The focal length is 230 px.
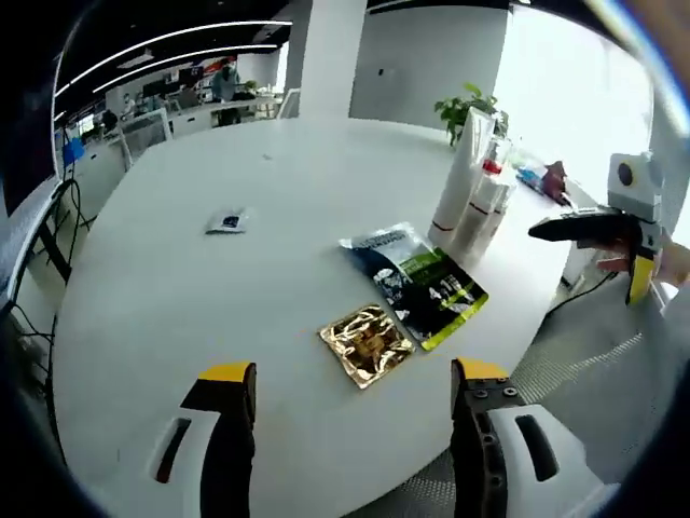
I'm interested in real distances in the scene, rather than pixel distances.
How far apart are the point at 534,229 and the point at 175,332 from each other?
0.375 meters

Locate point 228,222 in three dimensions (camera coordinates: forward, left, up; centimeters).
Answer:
(27.8, 16.6, 4.9)

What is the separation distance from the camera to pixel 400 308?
21.5 cm

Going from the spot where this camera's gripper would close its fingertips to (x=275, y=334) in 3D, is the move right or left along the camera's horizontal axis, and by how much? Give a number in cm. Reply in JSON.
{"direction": "left", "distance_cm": 6.1}

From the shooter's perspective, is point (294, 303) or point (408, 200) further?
point (408, 200)

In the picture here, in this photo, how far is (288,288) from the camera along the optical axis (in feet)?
0.711

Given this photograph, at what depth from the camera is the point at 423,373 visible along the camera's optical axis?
169 millimetres

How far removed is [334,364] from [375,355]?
1.36 inches

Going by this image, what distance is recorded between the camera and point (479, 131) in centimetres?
19.1

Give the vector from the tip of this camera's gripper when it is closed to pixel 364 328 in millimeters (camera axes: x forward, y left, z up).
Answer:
(71, -16, -11)

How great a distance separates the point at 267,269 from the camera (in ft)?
0.760

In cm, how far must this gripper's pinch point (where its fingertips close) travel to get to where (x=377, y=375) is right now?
6.3

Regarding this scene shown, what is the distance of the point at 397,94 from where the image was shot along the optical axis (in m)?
2.517

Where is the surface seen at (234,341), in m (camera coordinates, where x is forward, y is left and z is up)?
(0.167, 0.097, -0.070)

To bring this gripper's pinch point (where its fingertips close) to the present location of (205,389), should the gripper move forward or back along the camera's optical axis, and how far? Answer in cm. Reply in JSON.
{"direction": "back", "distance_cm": 5.4}

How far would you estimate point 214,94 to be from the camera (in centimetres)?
244.2

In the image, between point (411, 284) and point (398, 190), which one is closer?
point (411, 284)

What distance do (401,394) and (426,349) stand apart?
0.049 metres

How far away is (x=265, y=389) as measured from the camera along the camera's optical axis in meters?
0.144

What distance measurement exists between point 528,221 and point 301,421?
629mm

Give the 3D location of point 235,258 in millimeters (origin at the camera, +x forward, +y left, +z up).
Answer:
(235, 129, 1)

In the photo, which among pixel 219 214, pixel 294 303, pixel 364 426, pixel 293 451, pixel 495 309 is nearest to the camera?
pixel 293 451

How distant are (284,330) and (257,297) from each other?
4.5 centimetres

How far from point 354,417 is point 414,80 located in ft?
10.908

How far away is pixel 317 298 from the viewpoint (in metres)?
0.213

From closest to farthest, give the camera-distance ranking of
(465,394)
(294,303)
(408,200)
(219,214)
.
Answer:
1. (465,394)
2. (294,303)
3. (219,214)
4. (408,200)

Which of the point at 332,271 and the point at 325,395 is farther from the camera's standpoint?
the point at 332,271
